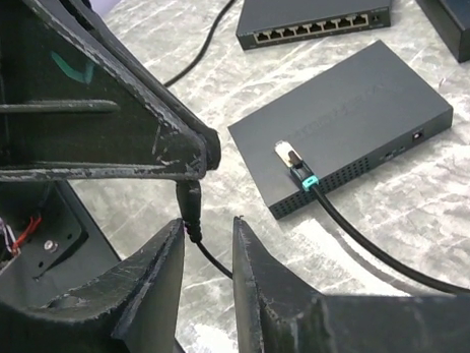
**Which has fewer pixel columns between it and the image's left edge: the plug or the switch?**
The plug

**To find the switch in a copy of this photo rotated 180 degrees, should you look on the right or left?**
Left

